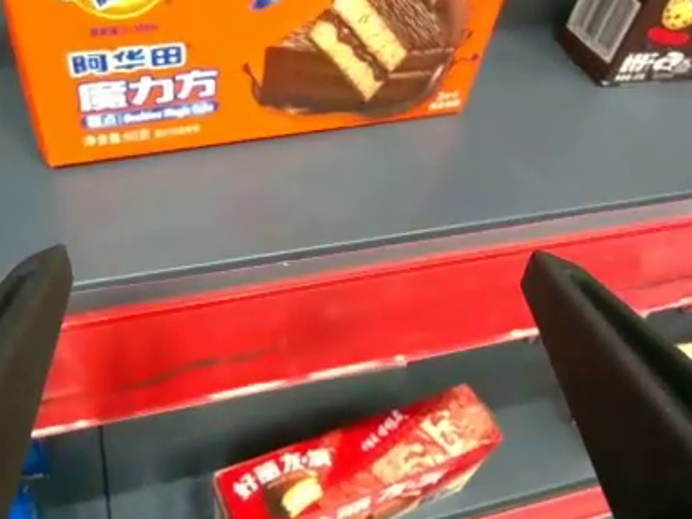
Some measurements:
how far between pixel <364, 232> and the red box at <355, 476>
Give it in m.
0.310 m

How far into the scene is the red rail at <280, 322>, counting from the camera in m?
0.206 m

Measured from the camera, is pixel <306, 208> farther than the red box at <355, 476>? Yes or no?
No

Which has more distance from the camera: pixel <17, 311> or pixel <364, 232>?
Pixel <364, 232>

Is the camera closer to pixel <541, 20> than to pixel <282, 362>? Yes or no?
No

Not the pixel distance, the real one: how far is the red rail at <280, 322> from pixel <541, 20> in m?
0.239 m

